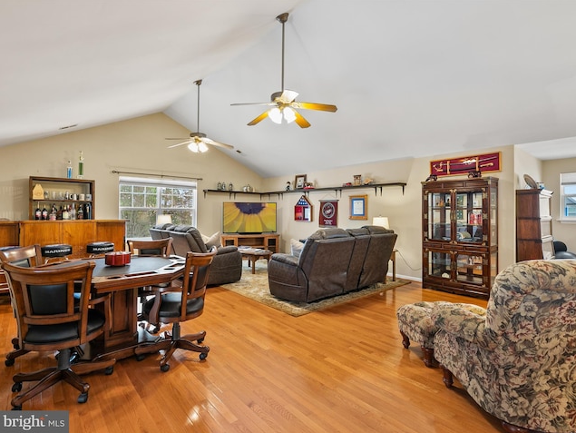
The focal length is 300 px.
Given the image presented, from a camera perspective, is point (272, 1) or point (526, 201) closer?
point (272, 1)

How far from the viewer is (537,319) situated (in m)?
1.59

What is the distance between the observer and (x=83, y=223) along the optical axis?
18.1 ft

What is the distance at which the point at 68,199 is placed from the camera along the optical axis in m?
5.77

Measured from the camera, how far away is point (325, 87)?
15.3ft

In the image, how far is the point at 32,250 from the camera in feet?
9.23

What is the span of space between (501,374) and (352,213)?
17.2 ft

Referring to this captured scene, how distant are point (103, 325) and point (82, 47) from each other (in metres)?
2.15

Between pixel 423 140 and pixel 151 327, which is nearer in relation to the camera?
pixel 151 327

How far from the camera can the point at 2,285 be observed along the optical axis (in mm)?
4226

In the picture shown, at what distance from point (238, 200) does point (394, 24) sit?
615cm

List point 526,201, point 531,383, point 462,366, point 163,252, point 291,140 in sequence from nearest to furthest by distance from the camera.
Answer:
point 531,383
point 462,366
point 163,252
point 526,201
point 291,140

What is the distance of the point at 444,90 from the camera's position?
4.05 m

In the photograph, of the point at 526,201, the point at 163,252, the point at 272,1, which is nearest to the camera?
the point at 272,1

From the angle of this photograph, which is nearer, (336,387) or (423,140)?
(336,387)

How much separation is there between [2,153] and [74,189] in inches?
47.5

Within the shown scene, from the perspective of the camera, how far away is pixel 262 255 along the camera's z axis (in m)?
5.99

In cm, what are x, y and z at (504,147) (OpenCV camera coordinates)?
(347, -110, 481)

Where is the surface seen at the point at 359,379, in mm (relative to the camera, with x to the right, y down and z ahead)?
(552, 1259, 2317)

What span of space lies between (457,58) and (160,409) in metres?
4.44

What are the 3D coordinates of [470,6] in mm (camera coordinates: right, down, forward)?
(1738, -1997, 2860)

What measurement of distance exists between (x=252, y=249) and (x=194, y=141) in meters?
2.62

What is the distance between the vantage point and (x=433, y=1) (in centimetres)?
291
